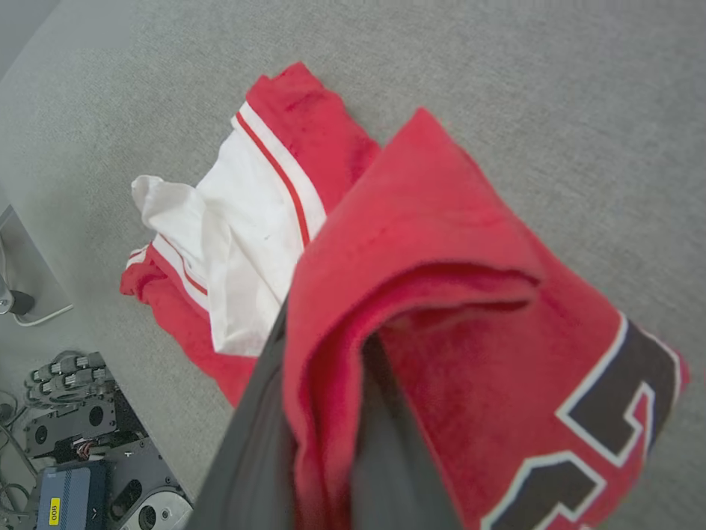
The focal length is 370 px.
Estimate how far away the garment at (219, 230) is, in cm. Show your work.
Actual span: about 17.7 cm
Endpoints: (164, 329), (309, 71)
Apparent span = sqrt((309 - 164)^2 + (329 - 71)^2) = 296 px
Distance = focal length * actual span / apparent span = 370 * 17.7 / 296 = 22.1 cm
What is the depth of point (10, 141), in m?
0.380
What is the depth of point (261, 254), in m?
0.194
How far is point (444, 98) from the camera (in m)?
0.200
